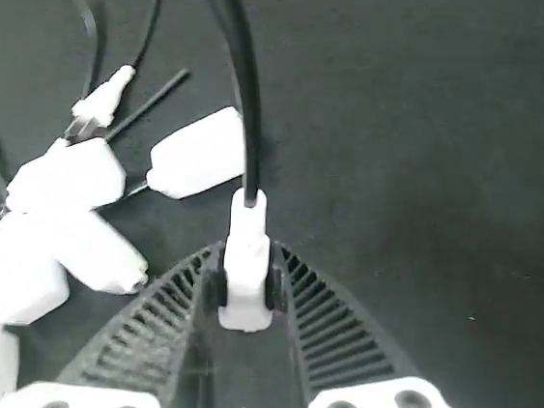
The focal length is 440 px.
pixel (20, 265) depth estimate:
0.22 m.
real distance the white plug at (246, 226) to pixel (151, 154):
0.14 m.
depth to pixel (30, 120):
0.28 m.
